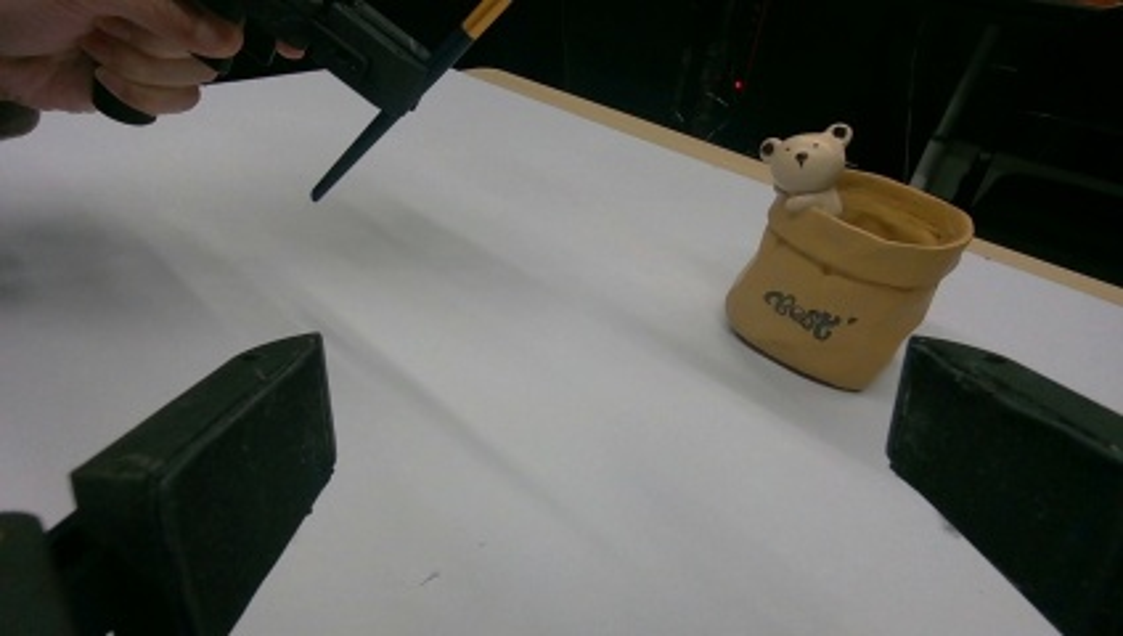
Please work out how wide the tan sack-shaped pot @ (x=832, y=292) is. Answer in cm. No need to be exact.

Somewhere near 7 centimeters.

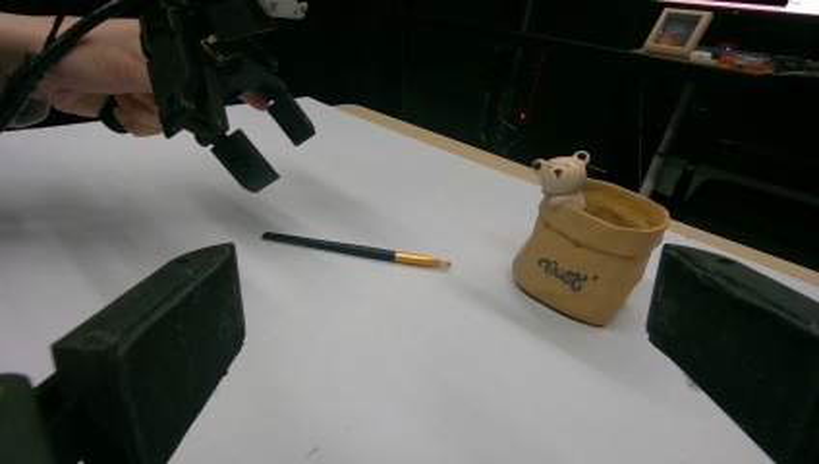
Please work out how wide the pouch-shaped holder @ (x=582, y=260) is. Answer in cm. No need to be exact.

Somewhere near 7 centimeters.

